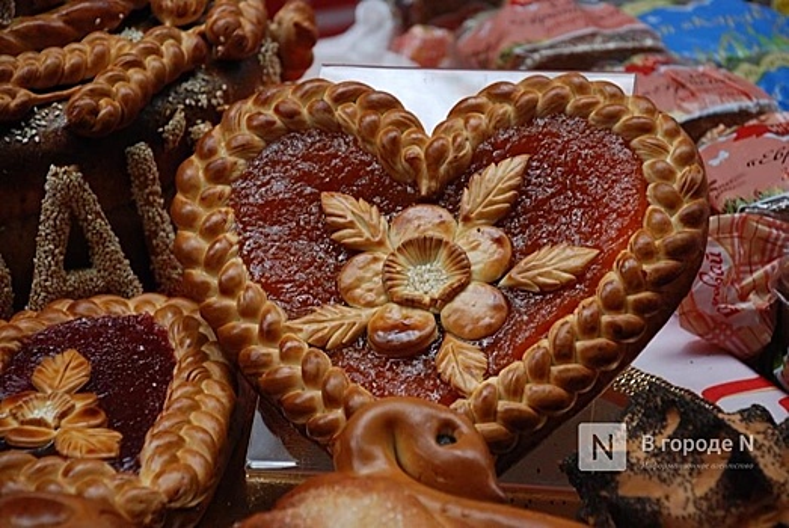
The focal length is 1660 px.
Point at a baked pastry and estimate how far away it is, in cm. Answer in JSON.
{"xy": [442, 246], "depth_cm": 94.5}
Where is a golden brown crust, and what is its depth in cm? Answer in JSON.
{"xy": [430, 169], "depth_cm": 96.2}
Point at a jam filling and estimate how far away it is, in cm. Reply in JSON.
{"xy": [539, 217], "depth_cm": 95.3}
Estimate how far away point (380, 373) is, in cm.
91.1
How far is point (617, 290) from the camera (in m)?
0.900
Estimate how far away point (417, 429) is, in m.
0.794
